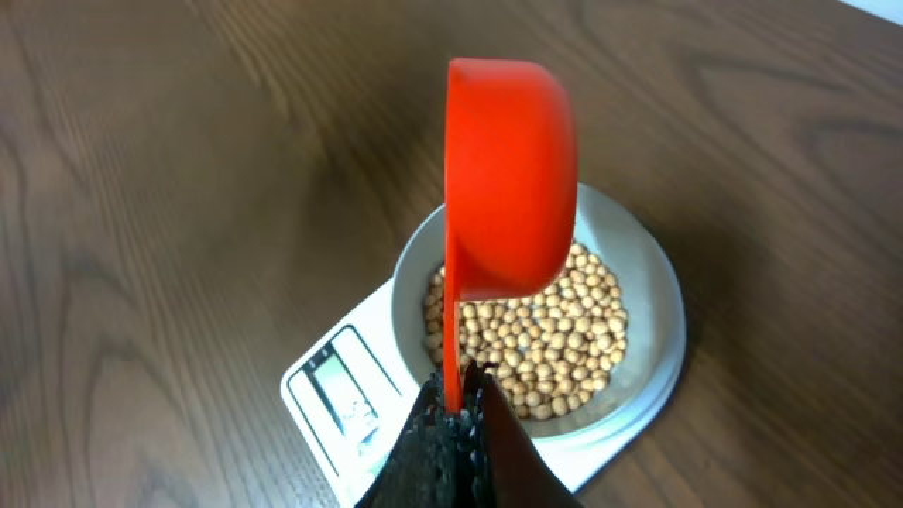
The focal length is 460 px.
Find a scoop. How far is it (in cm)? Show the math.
Position in the image: (510, 122)
Opposite edges: (445, 236), (570, 237)
Apparent size = √((570 − 445)² + (237 − 236)²) = 125 px
Actual size ≈ 2.9 cm
Depth = focal length × actual size / apparent size = 460 × 2.9 / 125 = 10.7 cm
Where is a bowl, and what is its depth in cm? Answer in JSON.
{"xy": [610, 232], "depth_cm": 21.7}
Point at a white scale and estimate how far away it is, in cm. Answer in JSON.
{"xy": [349, 385], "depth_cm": 26.7}
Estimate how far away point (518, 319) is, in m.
0.229
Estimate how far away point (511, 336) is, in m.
0.226
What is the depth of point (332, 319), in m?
0.309
